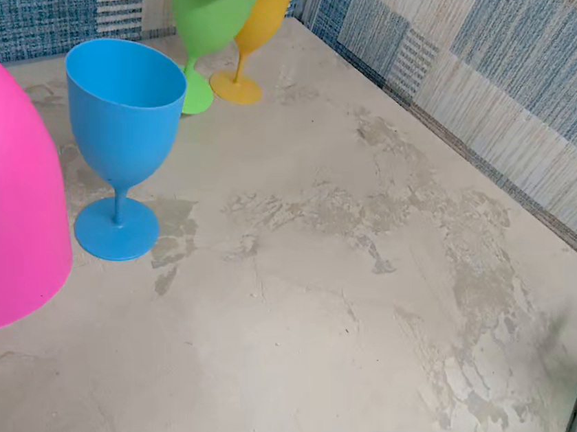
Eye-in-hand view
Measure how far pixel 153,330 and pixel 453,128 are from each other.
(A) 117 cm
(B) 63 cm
B

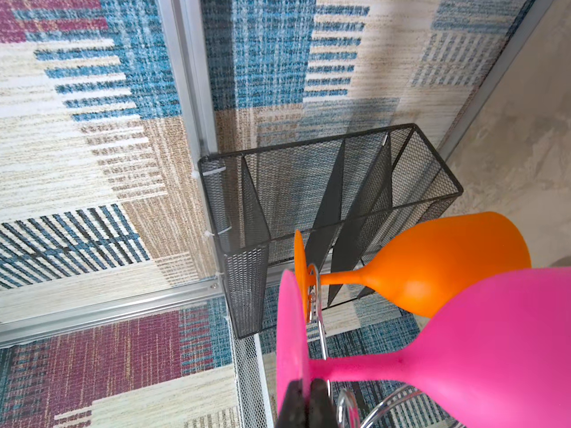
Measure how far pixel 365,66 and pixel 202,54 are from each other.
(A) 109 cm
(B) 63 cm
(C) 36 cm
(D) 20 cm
D

